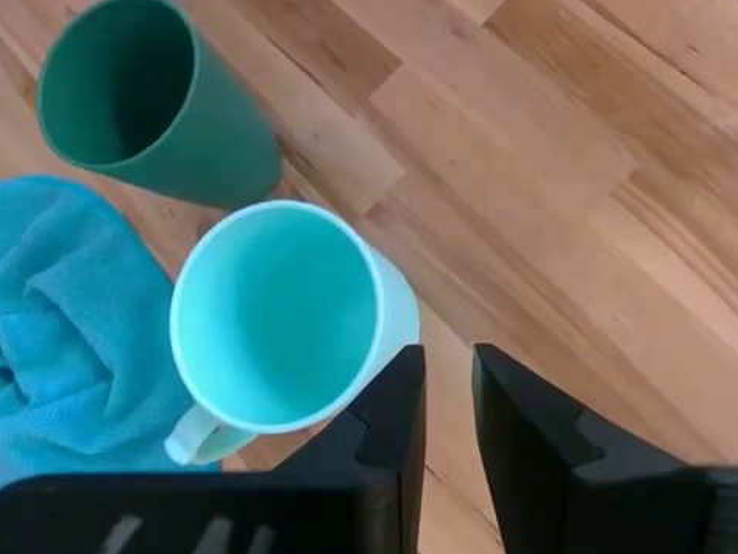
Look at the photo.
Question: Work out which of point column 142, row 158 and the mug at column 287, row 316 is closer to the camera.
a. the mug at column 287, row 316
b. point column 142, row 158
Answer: b.

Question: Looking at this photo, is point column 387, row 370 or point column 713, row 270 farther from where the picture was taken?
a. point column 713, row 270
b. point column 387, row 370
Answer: a.

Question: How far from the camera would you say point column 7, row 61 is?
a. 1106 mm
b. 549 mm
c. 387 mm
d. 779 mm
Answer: c.

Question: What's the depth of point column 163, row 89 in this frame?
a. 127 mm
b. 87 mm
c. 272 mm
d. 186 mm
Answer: c.

